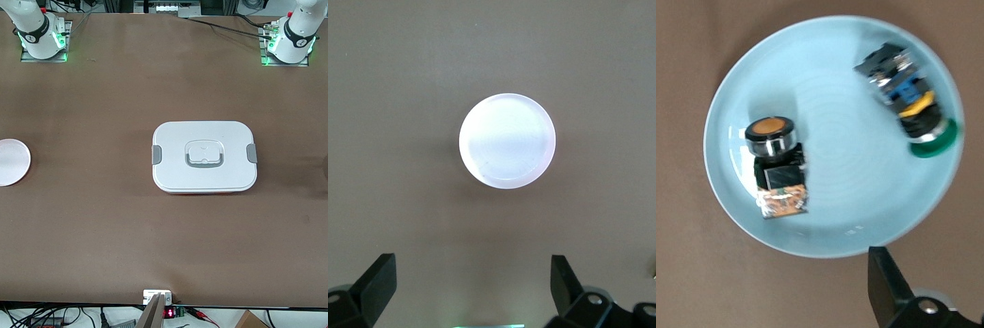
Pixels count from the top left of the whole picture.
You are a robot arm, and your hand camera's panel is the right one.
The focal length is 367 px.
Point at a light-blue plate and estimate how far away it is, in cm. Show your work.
Location: (847, 159)
Edge pixels: (709, 180), (958, 93)
Span in the image = √((958 - 709)² + (180 - 93)²) = 264 px
Physical span ≈ 18.5 cm
Distance from the camera = focal length · physical span / span in the image = 367 · 18.5 / 264 = 25.7 cm
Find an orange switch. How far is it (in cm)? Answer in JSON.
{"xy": [774, 165], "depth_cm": 25.1}
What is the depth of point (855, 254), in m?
0.298
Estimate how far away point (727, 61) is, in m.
0.256
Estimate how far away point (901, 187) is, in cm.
29.5
